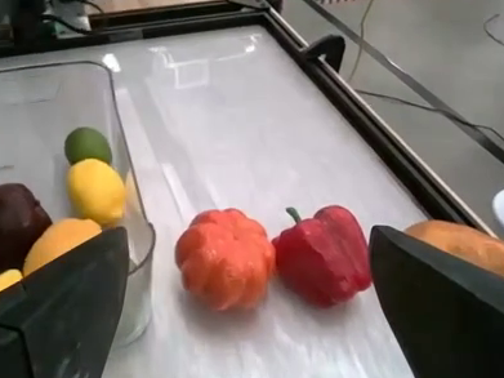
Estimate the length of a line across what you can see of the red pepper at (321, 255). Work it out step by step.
True size ≈ 7.0 cm
Opposite edges: (309, 218), (338, 304)
Apparent size = √((338 - 309)² + (304 - 218)²) = 91 px
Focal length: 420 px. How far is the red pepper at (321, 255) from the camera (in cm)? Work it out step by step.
Distance from the camera = focal length × true size / apparent size = 420 × 7.0 / 91 = 32.3 cm
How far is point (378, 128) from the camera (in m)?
0.51
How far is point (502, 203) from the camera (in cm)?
163.2
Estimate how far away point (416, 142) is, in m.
2.06
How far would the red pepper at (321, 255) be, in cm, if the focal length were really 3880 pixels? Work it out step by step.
Distance from the camera = focal length × true size / apparent size = 3880 × 7.0 / 91 = 298.5 cm
